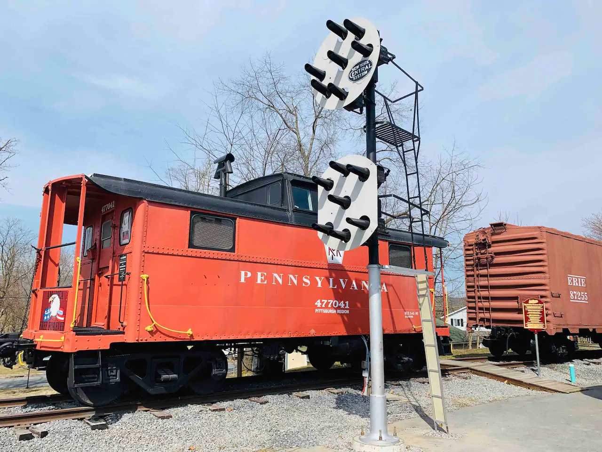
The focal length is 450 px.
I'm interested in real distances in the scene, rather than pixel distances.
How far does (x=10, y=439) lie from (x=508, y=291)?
12.9 m

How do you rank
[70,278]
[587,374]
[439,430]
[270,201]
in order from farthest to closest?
1. [70,278]
2. [587,374]
3. [270,201]
4. [439,430]

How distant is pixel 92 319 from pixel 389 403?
525 cm

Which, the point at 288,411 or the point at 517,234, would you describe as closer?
the point at 288,411

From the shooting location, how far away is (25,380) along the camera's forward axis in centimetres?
1548

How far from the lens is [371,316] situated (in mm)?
5074

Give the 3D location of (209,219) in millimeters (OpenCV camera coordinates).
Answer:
(-1490, -112, 7375)

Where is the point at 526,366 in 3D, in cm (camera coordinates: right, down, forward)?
(627, 390, 1254)

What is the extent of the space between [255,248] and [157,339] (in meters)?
2.17

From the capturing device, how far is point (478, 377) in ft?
33.6

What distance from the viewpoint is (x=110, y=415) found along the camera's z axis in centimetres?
620

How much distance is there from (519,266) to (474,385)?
569 cm

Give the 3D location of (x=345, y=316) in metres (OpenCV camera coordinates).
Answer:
(0.87, 1.76, 8.77)

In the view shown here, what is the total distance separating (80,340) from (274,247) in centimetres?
334

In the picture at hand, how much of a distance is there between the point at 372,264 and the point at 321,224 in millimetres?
781

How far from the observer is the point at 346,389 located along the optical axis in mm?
8555

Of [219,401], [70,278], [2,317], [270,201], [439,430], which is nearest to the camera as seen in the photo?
[439,430]

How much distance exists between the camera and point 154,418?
20.1 ft

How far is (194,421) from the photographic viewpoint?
6098 millimetres

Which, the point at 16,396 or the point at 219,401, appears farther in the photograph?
the point at 16,396

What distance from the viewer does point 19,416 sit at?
19.1 feet

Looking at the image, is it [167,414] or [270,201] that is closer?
[167,414]

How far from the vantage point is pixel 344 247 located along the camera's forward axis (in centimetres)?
495
